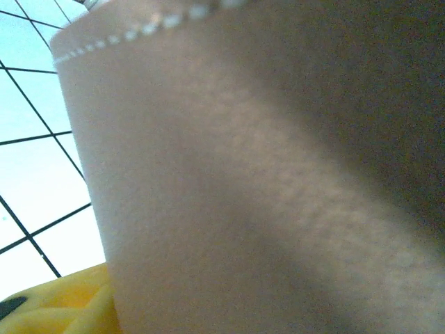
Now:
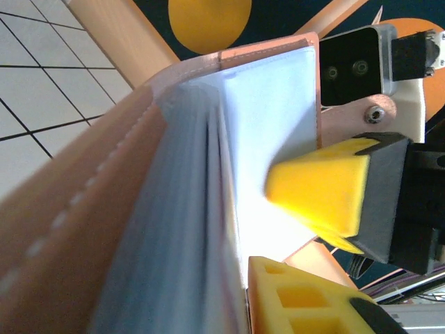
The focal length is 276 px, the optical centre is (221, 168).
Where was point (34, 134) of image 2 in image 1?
[56, 136]
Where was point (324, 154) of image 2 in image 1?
moved
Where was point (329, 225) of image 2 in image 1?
moved
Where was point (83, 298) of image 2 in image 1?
on the gripper
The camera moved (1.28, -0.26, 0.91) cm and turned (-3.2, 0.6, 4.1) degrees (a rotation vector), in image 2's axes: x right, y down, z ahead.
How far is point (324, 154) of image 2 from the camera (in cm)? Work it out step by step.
In image 1: it moved, so can't triangulate
Depth by eye ≈ 11.9 cm
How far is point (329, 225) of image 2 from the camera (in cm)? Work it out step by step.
In image 1: it moved, so can't triangulate
Depth by eye ≈ 10.9 cm
